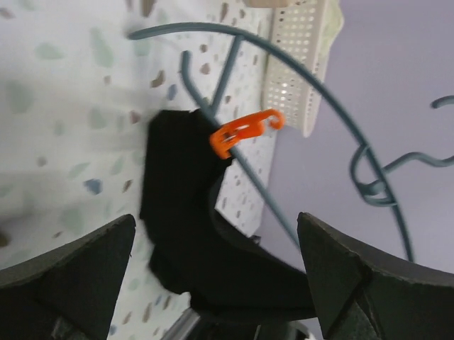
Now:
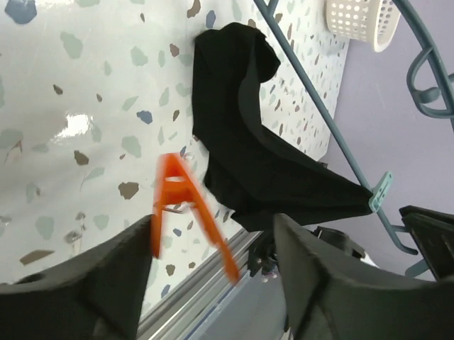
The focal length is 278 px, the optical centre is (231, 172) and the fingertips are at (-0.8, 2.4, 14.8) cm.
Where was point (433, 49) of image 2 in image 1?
[369, 147]
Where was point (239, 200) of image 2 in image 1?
[184, 288]
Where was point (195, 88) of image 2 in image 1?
[151, 158]
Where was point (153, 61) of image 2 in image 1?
[111, 126]
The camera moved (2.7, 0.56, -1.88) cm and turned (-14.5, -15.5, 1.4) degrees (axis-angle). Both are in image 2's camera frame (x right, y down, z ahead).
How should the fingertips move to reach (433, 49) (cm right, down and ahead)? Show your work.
In image 1: (369, 147)
Lens distortion: small
Corrected for the turn = (369, 147) rotated by (14.5, 15.5, -1.4) degrees = (494, 53)
Parallax in x = 494 - 433 = 61 px
Pixels from centre = 494 - 231 = 263 px
Depth = (focal length * move right - pixels from centre * move ahead) / parallax = (278 * 2.7 - 263 * (-1.88)) / 61 = (750.6 - (-494.44)) / 61 = 1245.04 / 61 = 20.4 cm
Right of the camera ≈ 15.1 cm
Down from the camera ≈ -9.1 cm
From the fingertips = (right, down, depth) - fingertips = (15.1, -9.1, 20.4) - (-0.8, 2.4, 14.8) = (15.9, -11.5, 5.6) cm
Between the fingers? no
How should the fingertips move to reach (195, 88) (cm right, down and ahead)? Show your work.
In image 1: (151, 158)
Lens distortion: small
Corrected for the turn = (151, 158) rotated by (14.5, 15.5, -1.4) degrees = (226, 88)
Parallax in x = 226 - 195 = 31 px
Pixels from centre = 226 - 231 = -5 px
Depth = (focal length * move right - pixels from centre * move ahead) / parallax = (278 * 2.7 - (-5) * (-1.88)) / 31 = (750.6 - 9.4) / 31 = 741.2 / 31 = 23.9 cm
Right of the camera = (x - centre x) * depth / focal length = (195 - 231) * 23.9 / 278 = -3.1 cm
Down from the camera = (y - centre y) * depth / focal length = (88 - 172) * 23.9 / 278 = -7.2 cm
From the fingertips = (right, down, depth) - fingertips = (-3.1, -7.2, 23.9) - (-0.8, 2.4, 14.8) = (-2.3, -9.6, 9.1) cm
Between the fingers? no
